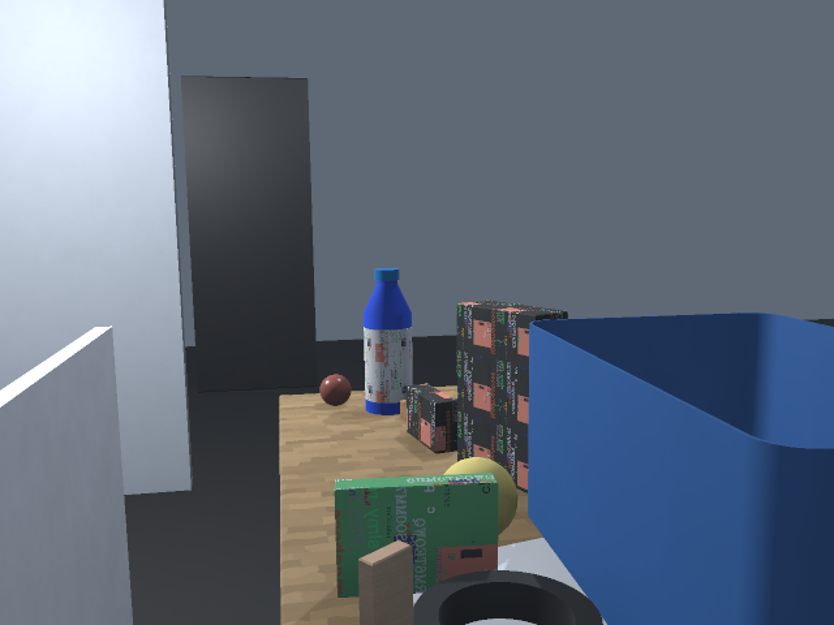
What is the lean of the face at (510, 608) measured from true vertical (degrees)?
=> 0
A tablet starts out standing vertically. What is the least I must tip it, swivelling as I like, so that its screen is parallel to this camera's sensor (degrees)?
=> 8
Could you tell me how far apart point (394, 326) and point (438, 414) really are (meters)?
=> 0.169
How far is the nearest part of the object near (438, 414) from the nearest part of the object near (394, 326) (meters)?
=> 0.072
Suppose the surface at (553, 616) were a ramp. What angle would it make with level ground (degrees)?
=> 90
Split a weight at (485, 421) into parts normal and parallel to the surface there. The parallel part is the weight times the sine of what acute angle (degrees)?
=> 90
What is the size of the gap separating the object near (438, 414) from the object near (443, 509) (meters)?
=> 0.258
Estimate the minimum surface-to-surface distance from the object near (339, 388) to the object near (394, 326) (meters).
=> 0.022
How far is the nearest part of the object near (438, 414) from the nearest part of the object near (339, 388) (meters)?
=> 0.130
